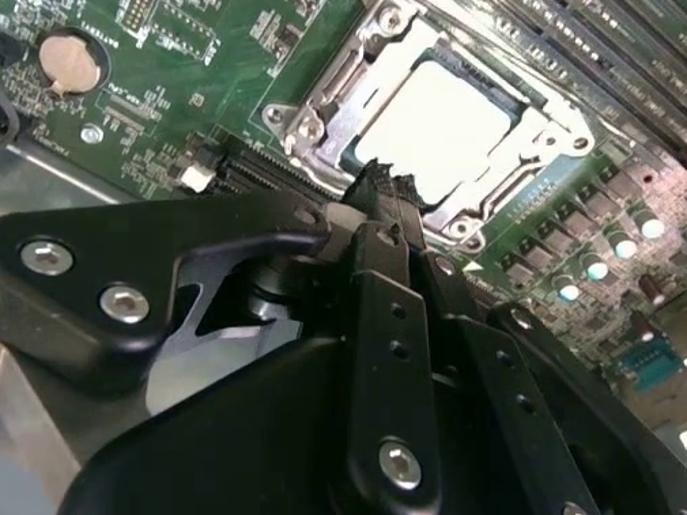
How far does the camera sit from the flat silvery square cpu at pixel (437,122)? Maybe 18.0 cm.
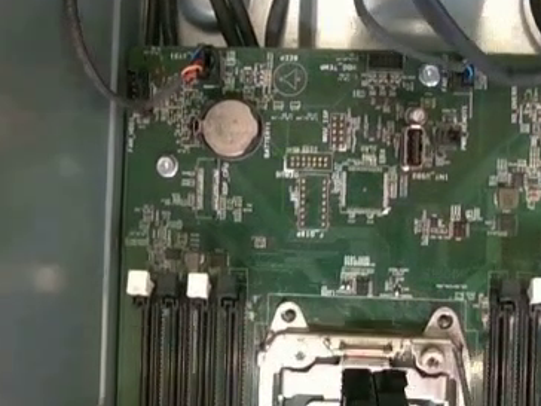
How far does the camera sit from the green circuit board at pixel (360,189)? Maybe 21.1 cm.
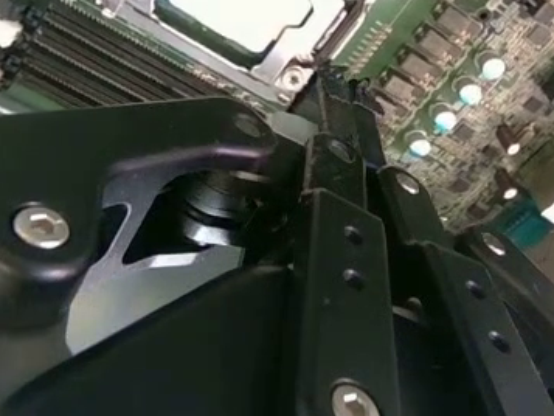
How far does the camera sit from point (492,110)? Maybe 23.4 cm.
